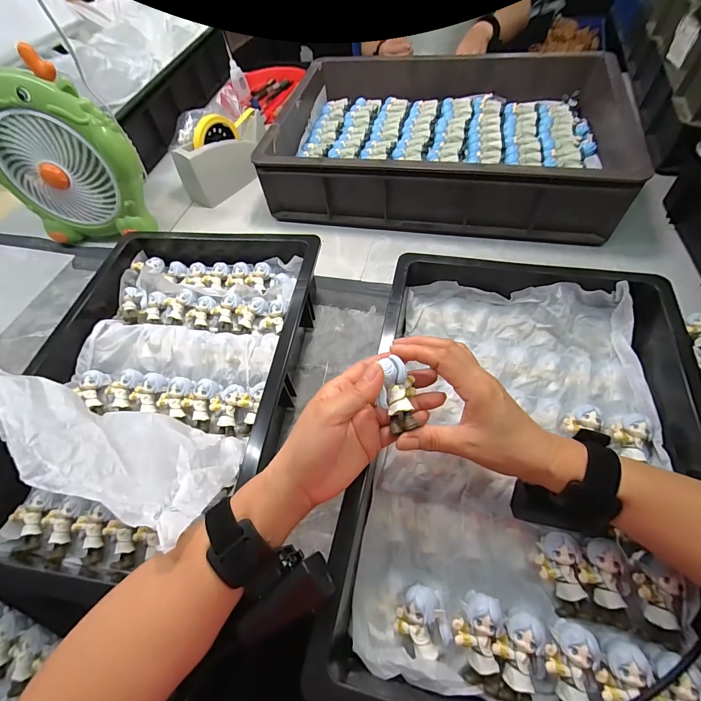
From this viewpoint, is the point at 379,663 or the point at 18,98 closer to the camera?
the point at 379,663

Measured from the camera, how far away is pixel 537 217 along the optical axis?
1.691 feet

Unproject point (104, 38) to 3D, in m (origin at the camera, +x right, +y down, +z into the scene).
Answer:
(-0.568, -0.720, 0.820)

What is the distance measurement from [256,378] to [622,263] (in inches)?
20.52

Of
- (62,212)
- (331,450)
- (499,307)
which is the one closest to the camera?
(331,450)

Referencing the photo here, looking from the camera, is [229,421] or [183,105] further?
[183,105]

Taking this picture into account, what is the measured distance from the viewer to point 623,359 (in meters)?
0.39

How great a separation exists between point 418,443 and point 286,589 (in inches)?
5.43

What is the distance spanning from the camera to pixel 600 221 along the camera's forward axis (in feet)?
1.64

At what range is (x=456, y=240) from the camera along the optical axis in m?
0.58

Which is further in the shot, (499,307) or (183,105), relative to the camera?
(183,105)

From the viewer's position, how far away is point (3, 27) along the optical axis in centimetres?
75.5

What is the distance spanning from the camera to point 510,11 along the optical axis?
0.78 m

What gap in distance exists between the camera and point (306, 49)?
1640 millimetres

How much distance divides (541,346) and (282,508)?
351mm

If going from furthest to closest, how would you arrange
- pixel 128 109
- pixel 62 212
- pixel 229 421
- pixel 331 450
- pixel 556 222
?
pixel 128 109 → pixel 62 212 → pixel 556 222 → pixel 229 421 → pixel 331 450

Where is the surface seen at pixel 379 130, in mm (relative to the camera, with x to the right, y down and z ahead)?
(55, -410, 661)

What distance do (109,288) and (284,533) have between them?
41.7cm

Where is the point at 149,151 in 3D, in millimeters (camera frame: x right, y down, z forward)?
(-408, -405, 722)

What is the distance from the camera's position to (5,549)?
35.6cm

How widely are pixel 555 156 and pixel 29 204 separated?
840mm

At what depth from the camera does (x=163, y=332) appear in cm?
44.3

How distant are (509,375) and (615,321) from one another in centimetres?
13.7
